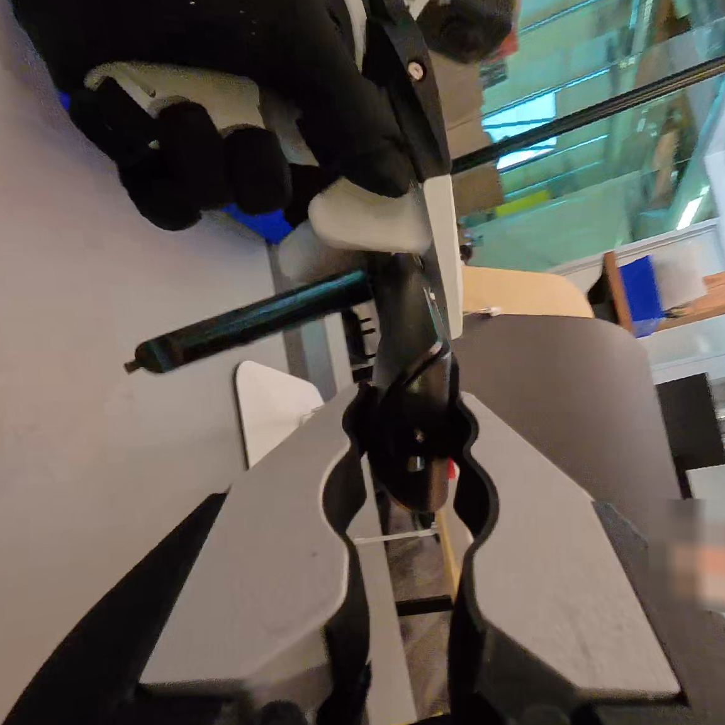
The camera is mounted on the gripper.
point column 57, row 474 depth estimate	286 millimetres.
point column 97, row 56 vs point column 491, row 573 nearer camera	Point column 491, row 573.
straight-line distance point column 331, row 669 to point column 70, row 315	323 millimetres.
estimated depth of point column 677, row 412	1638 millimetres.
distance camera to point column 331, row 669	65 millimetres.
camera-to-point column 70, row 315 distance	333 millimetres.
point column 678, row 469 depth from viewpoint	1563 millimetres.
